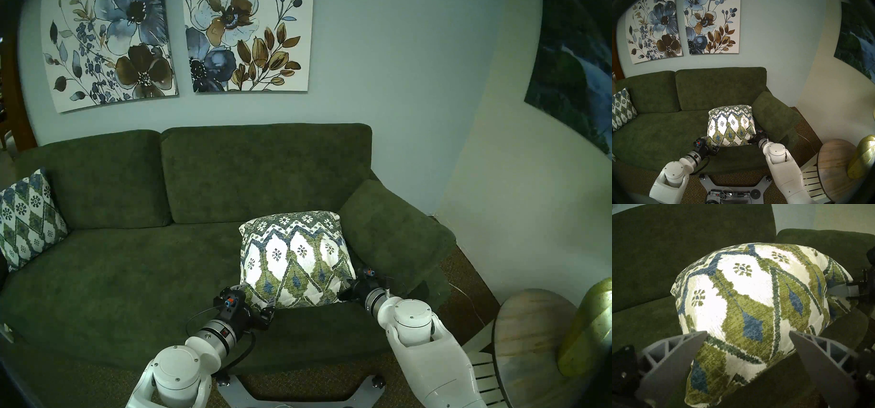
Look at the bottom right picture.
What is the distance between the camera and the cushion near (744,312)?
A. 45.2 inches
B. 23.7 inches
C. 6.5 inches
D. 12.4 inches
C
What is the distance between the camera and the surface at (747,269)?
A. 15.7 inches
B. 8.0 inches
B
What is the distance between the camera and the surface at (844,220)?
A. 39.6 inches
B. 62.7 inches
A
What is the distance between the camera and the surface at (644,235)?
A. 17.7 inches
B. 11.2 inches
A
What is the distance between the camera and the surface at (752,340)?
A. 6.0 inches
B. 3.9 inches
A
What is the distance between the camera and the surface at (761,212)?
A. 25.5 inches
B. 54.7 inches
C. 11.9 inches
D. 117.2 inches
A
